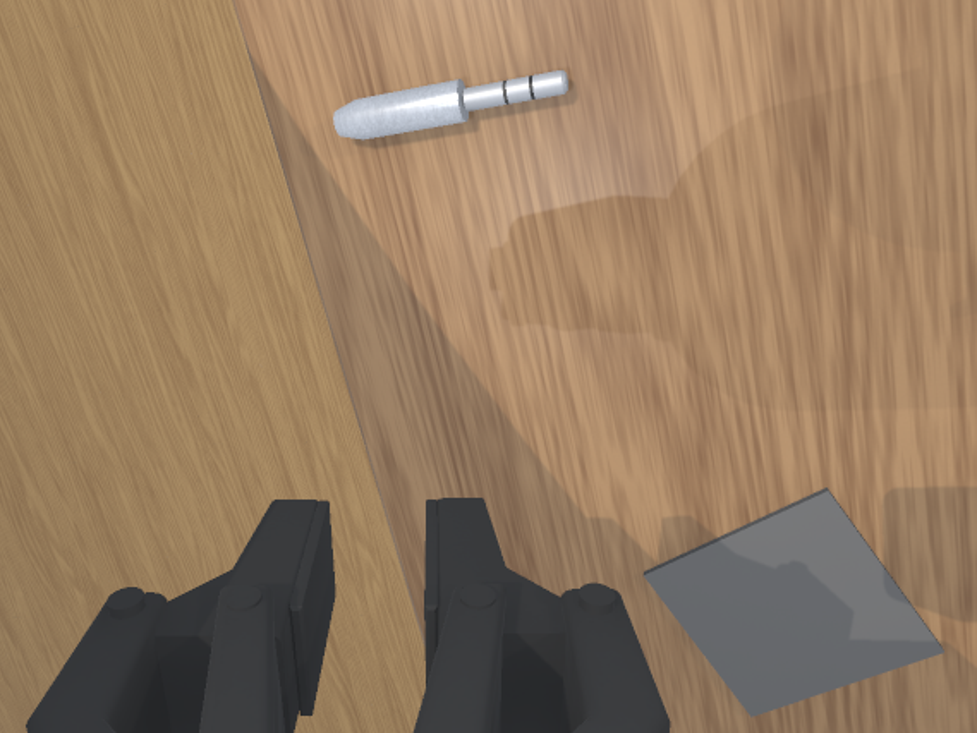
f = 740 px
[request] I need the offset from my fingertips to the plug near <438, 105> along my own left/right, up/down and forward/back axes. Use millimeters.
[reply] 10 mm right / 68 mm up / 119 mm forward.
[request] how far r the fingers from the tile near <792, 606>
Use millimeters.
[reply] 177 mm.
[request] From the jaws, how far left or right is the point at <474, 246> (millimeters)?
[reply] 22 mm right.
